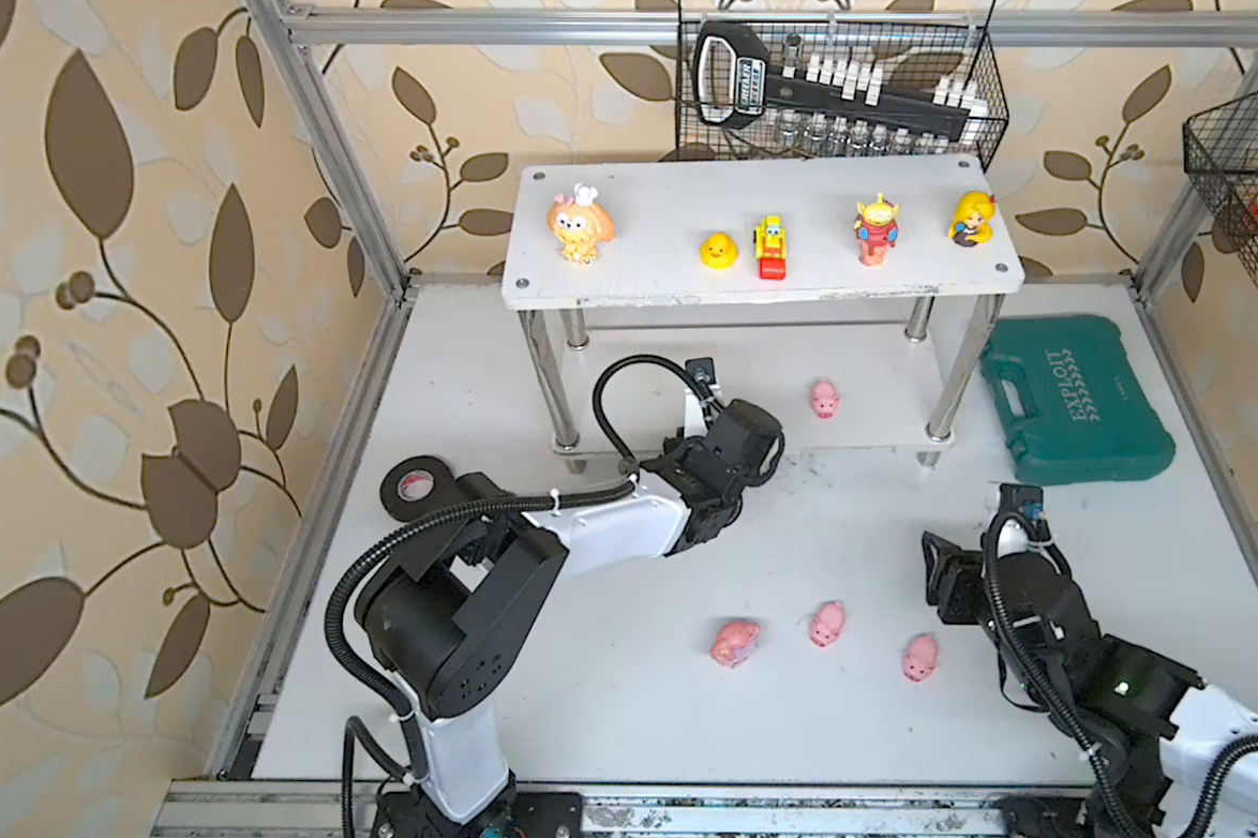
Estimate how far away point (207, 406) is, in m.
0.83
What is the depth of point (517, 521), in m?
0.52
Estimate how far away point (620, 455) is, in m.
0.78
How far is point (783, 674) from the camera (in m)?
0.85
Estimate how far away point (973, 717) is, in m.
0.82
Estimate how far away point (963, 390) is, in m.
0.89
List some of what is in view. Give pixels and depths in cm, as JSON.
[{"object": "alien figure toy", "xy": [877, 227], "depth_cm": 71.9}, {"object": "orange cat toy", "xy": [579, 226], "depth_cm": 72.5}, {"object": "yellow rubber duck", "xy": [719, 250], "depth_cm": 73.9}, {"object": "yellow bear toy", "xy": [972, 224], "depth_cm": 76.0}, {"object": "large pink pig toy", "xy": [737, 640], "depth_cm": 82.8}, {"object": "yellow red toy car", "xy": [770, 235], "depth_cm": 75.0}]
